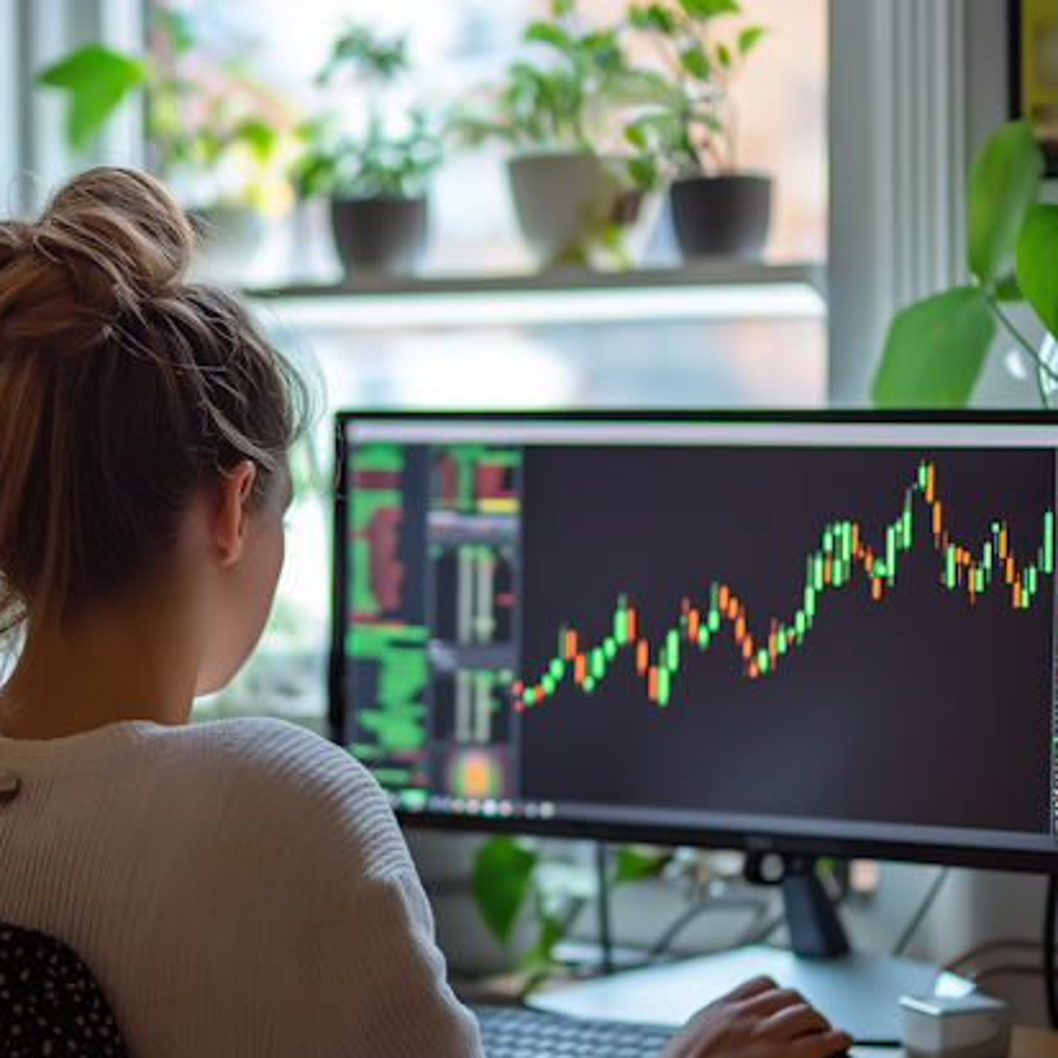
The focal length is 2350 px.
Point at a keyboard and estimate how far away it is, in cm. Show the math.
Pixel: (564, 1049)
Endpoints: (482, 1038), (654, 1056)
Apparent size = √((654 − 482)² + (1056 − 1038)²) = 173 px
True size ≈ 12.9 cm
Distance = focal length × true size / apparent size = 2350 × 12.9 / 173 = 175.2 cm
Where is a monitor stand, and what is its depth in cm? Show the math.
Pixel: (795, 967)
Endpoints: (529, 997), (969, 982)
Apparent size = √((969 − 529)² + (997 − 982)²) = 440 px
True size ≈ 36.1 cm
Distance = focal length × true size / apparent size = 2350 × 36.1 / 440 = 192.8 cm
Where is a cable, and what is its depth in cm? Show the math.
Pixel: (1051, 956)
Endpoints: (1049, 877), (1054, 1028)
Apparent size = √((1054 − 1049)² + (1028 − 877)²) = 151 px
True size ≈ 12.3 cm
Distance = focal length × true size / apparent size = 2350 × 12.3 / 151 = 191.4 cm
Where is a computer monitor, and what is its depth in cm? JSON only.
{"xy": [754, 634], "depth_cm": 184.8}
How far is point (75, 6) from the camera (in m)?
2.545
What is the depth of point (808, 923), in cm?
195.7
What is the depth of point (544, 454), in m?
1.908
